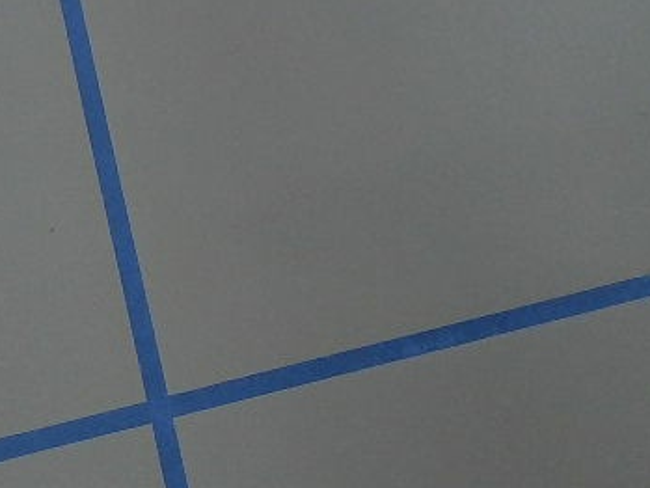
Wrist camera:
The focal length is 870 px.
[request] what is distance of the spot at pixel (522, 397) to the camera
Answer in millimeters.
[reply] 414 mm
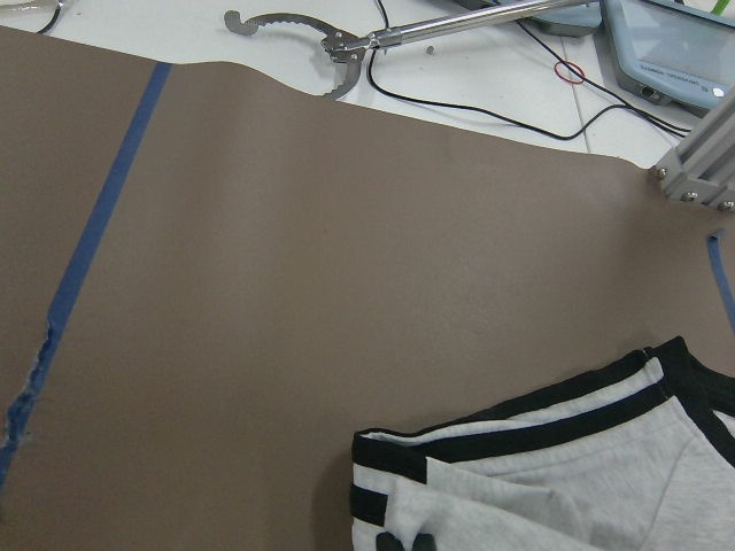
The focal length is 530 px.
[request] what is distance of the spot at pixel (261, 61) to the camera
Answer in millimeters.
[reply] 546 mm
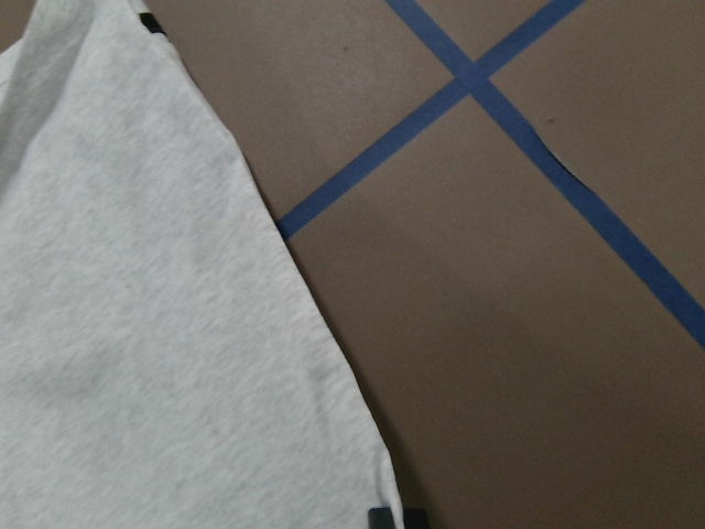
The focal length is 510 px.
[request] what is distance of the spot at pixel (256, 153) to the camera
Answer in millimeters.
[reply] 241 mm
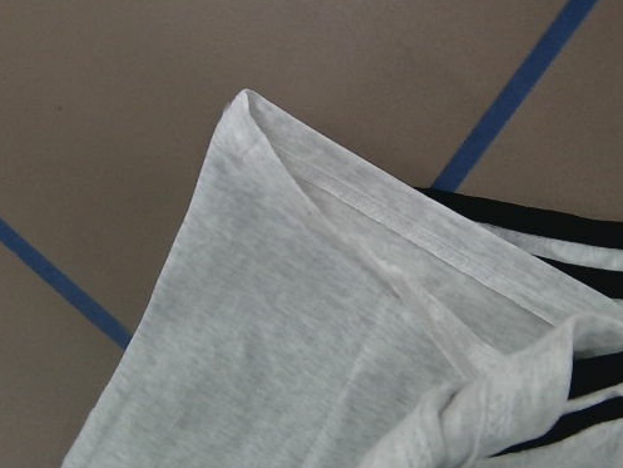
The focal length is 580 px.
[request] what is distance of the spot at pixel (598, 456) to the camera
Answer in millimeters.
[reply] 220 mm
